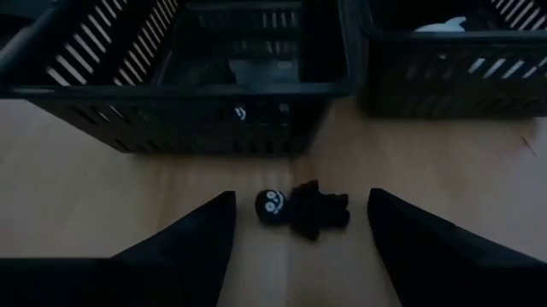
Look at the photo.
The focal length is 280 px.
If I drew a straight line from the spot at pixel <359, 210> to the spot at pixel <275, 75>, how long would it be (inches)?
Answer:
3.3
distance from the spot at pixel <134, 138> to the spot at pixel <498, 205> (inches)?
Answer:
5.8
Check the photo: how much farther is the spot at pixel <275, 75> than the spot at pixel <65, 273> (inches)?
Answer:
4.6
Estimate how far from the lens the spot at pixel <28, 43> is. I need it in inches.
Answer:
3.7
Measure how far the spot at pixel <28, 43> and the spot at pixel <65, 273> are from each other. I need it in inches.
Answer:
3.8
